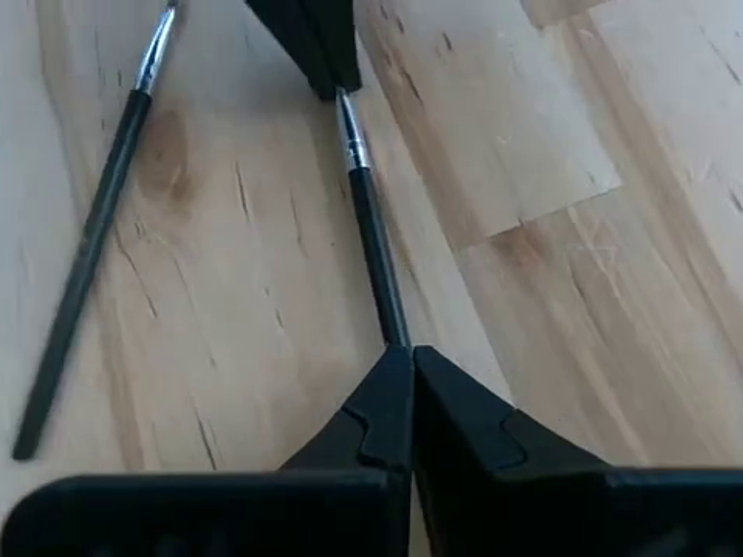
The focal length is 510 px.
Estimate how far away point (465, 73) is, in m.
0.134
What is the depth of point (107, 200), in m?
0.142
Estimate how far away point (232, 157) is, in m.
0.140
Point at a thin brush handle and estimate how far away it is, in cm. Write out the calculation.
Location: (138, 101)
Edges: (20, 460), (142, 91)
Apparent span = √((142 - 20)² + (460 - 91)²) = 389 px
True span ≈ 10.6 cm
Depth = focal length · true span / apparent span = 510 · 10.6 / 389 = 13.9 cm
